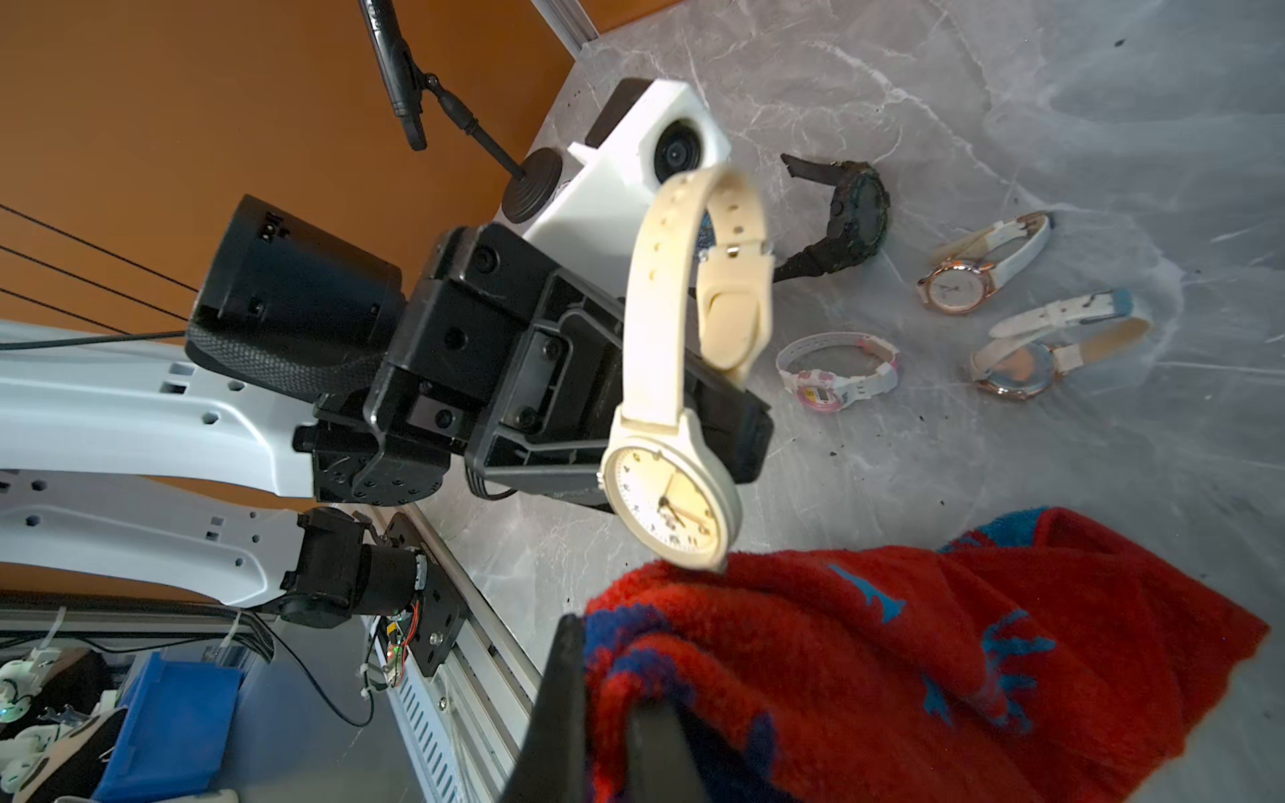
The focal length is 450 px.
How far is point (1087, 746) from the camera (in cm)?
16.6
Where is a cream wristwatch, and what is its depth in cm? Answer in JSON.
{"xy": [653, 389], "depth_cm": 8.7}
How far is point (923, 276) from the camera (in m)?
0.286
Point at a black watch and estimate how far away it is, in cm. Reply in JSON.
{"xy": [859, 211], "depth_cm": 28.1}
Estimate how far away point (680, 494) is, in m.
0.089
